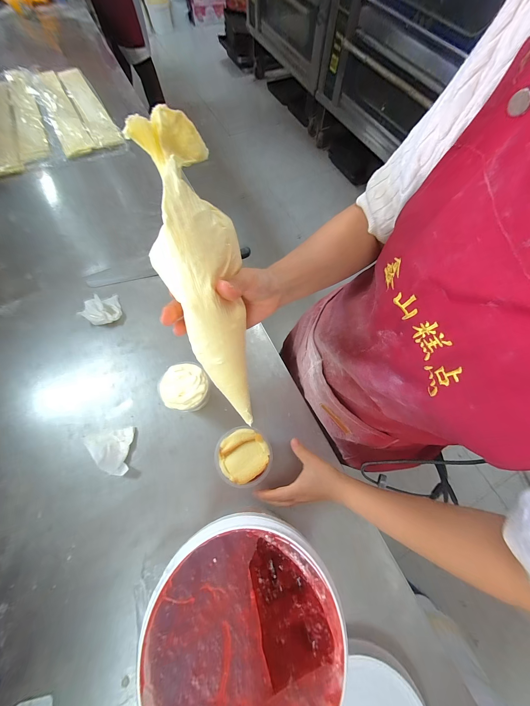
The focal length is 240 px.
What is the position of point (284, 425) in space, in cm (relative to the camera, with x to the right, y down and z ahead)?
(4.1, 15.3, 51.2)

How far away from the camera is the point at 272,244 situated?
6.870 feet

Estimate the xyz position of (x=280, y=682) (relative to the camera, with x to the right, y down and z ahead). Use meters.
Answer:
(0.015, 0.329, 0.241)

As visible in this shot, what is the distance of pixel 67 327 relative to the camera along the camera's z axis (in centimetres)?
56.7

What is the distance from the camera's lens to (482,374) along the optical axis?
0.184 m

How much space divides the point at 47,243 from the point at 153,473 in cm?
70.2

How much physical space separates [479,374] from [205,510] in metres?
0.451

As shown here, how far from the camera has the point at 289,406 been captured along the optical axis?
52.5 cm

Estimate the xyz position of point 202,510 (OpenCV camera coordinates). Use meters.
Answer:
(-0.111, 0.282, 0.432)

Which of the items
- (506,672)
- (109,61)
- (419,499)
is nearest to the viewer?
(419,499)

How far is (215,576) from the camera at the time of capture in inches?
10.31

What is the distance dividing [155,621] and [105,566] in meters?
0.235

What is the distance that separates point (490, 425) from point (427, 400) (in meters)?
0.043

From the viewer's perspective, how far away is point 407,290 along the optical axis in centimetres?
22.7

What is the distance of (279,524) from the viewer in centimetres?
28.9

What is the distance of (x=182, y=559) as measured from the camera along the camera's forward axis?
264mm

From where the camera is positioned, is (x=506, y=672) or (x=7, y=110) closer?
(x=7, y=110)

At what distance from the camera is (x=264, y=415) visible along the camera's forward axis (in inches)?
20.40

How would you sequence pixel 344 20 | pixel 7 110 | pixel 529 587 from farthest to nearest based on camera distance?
1. pixel 344 20
2. pixel 7 110
3. pixel 529 587

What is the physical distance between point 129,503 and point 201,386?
25.2cm

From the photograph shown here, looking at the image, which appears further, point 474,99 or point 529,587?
point 529,587

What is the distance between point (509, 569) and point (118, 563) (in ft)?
1.747

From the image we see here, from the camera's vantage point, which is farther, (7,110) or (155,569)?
(7,110)
